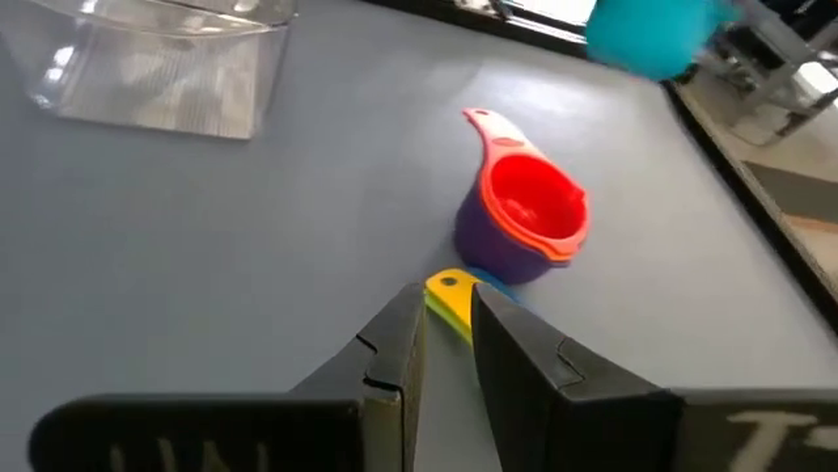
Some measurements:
1. If a rail moved the gripper sideways until it reached the light blue cup seen at x=647, y=34, would it carry the gripper right or left in the camera image?
right
2. If the light blue cup seen at x=647, y=34 tows the purple cup seen at x=490, y=251 behind it, which way is the pair heading in the image, right or left?
right
3. If paint floods the photo upward from the bottom, does the purple cup seen at x=490, y=251 stay clear of it longer than the light blue cup seen at x=647, y=34?
no
